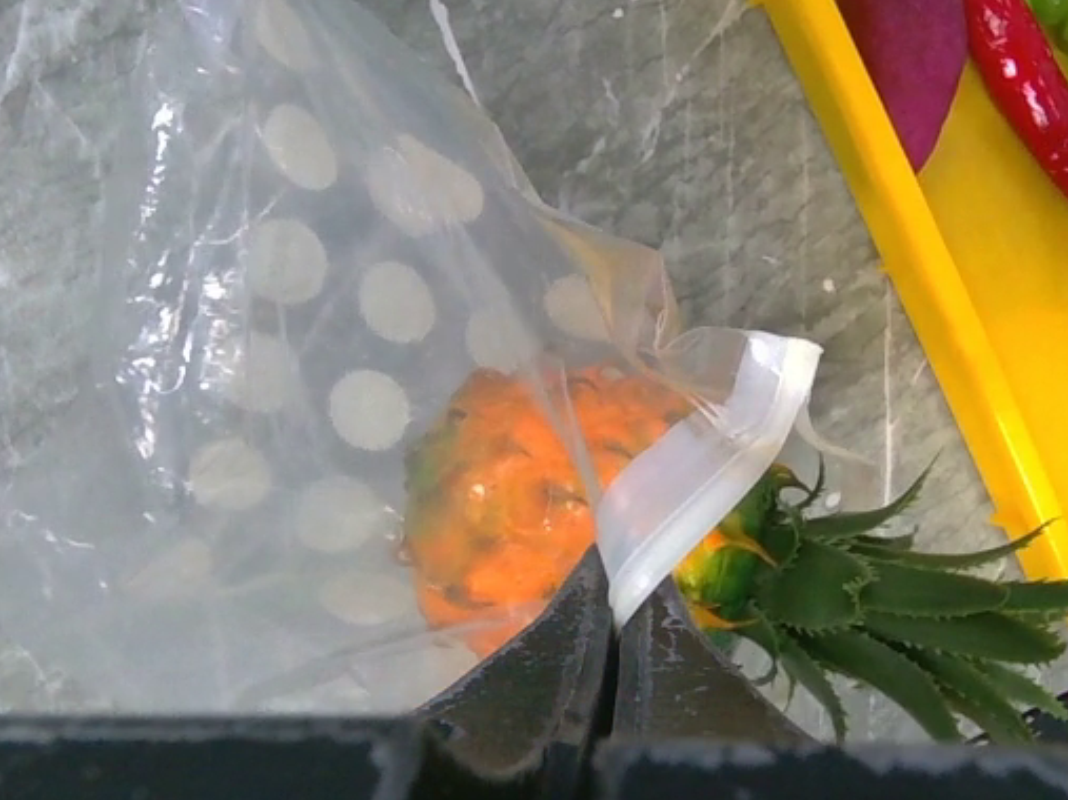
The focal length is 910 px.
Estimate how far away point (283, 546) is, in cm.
36.6
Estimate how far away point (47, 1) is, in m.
0.336
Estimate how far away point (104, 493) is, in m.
0.349
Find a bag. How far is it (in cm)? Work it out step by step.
Position in the image: (350, 281)
Edge pixels: (106, 691), (509, 151)
Apparent size = √((509 - 106)² + (691 - 151)²) = 674 px
Actual size ≈ 26.7 cm
Depth = focal length × actual size / apparent size = 910 × 26.7 / 674 = 36.0 cm
